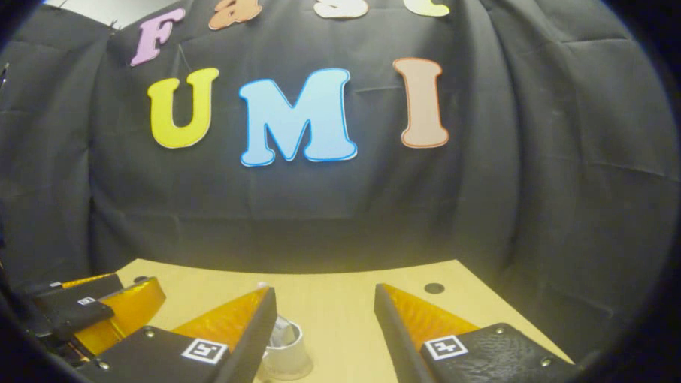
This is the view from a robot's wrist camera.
Tell which is farther away: the spot at pixel [379, 41] or the spot at pixel [202, 224]. Answer: The spot at pixel [202, 224]
depth of the spot at pixel [449, 286]
Use cm. Answer: 53.4 cm
Roughly how far is the spot at pixel [172, 178] from the spot at pixel [379, 41] in the actual scene? Use cm. Answer: 86.9 cm
distance from the spot at pixel [199, 176] to the spot at pixel [328, 113]? Use cm. Answer: 47.5 cm
Judge whether the spot at pixel [199, 176] lies more than 39 cm away from the camera. Answer: Yes
Estimate the distance from the camera to the spot at pixel [172, 178]. Use cm. Answer: 68.8 cm
